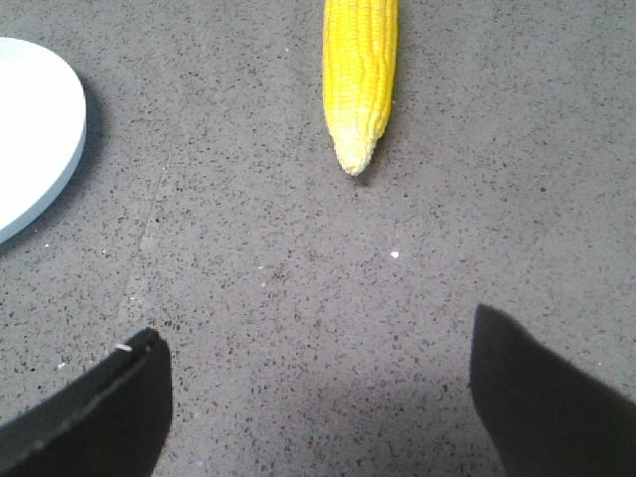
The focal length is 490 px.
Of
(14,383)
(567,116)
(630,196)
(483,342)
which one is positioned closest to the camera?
(483,342)

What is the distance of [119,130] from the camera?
13.00 inches

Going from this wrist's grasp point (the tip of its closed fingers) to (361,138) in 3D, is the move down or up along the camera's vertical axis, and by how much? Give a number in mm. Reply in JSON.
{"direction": "up", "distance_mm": 83}

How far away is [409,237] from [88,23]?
0.302 m

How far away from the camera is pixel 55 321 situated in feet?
0.868

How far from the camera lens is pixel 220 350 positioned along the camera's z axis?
0.255 metres

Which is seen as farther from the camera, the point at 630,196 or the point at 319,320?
the point at 630,196

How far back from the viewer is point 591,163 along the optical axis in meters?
0.307

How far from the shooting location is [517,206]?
29.3 centimetres

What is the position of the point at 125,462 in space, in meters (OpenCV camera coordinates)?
(-0.035, 0.044, 0.092)

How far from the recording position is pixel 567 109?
330 millimetres

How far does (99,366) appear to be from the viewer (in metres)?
0.095

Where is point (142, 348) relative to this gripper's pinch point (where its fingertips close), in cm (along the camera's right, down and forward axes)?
(-3.8, -0.7, -1.6)

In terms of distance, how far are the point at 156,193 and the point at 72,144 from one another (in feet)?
0.191

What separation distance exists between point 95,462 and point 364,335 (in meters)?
0.187

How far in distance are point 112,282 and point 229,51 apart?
0.193 metres

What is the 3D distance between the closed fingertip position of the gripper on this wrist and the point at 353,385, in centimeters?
13.7

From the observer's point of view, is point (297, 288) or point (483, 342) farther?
point (297, 288)

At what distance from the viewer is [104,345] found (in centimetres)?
25.8

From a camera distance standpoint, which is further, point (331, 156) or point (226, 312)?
point (331, 156)

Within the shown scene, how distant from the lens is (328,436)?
233 mm

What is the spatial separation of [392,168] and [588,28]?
7.93 inches

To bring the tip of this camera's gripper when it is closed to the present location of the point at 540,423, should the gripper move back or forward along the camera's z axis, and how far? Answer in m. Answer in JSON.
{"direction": "back", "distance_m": 0.030}

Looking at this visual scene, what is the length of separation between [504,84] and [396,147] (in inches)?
3.76

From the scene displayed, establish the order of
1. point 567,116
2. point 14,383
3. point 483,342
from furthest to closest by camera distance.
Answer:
point 567,116 > point 14,383 > point 483,342

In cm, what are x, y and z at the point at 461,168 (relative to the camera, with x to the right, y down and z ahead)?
(9.2, -3.7, 30.8)

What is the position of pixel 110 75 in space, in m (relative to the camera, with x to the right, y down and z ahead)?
(-0.148, -0.110, 0.357)
